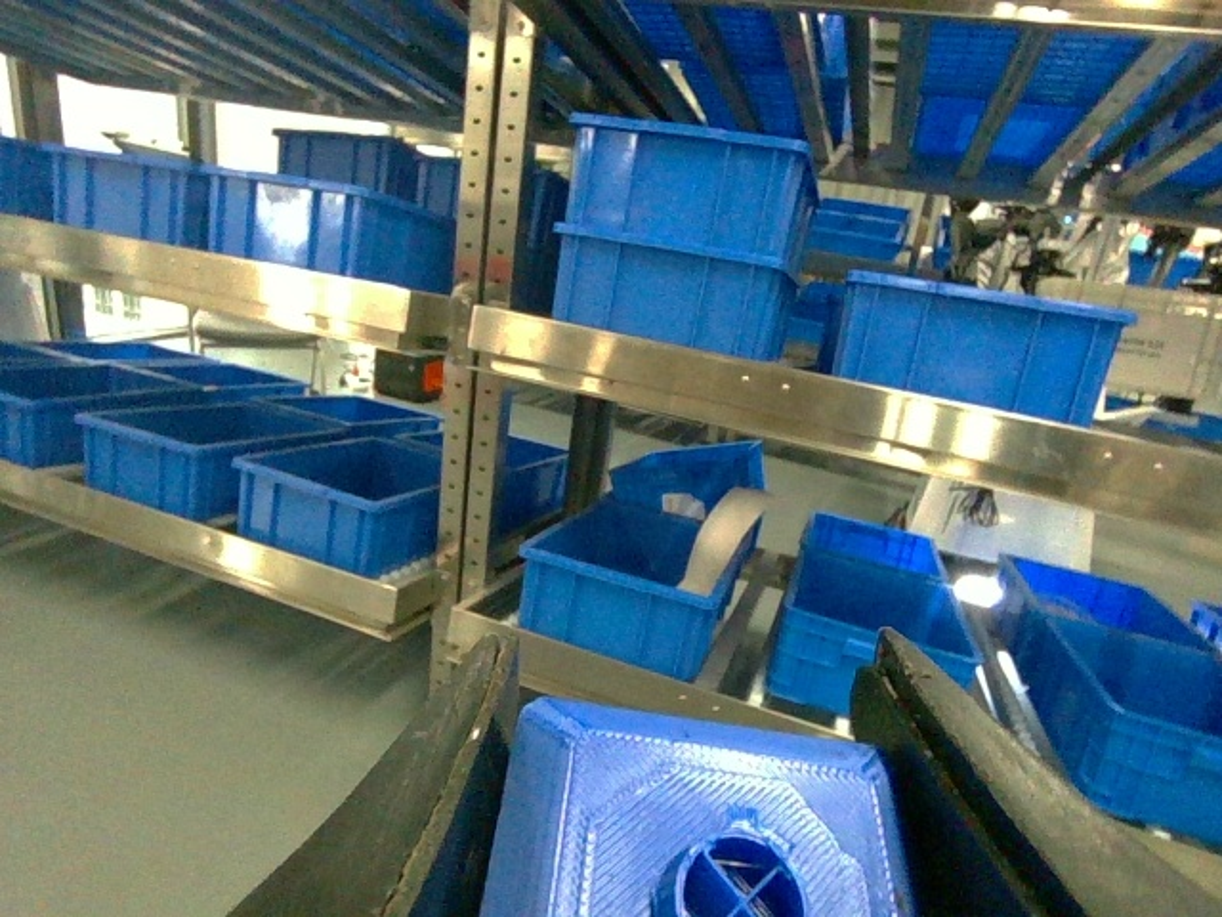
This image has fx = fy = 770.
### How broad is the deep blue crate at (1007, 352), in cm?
That'd be about 14.8 centimeters.

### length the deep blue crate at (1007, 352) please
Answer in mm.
close to 340 millimeters

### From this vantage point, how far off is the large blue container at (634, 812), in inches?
The depth is 2.7 inches.

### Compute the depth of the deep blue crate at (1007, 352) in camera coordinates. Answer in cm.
Approximately 101.9 centimeters.

